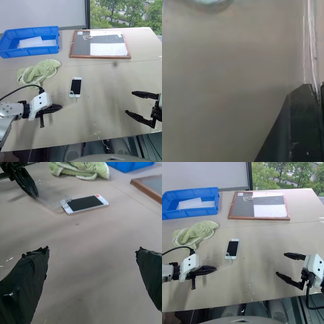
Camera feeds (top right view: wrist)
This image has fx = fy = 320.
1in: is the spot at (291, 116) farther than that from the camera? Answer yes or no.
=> Yes.
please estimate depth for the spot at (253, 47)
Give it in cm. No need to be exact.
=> 12cm from the camera.
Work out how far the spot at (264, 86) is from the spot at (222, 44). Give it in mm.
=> Estimated: 23mm.
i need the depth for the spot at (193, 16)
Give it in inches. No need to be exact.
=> About 5in.
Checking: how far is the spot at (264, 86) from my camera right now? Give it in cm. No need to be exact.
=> Maybe 11cm.
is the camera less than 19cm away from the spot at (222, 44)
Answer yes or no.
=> Yes.
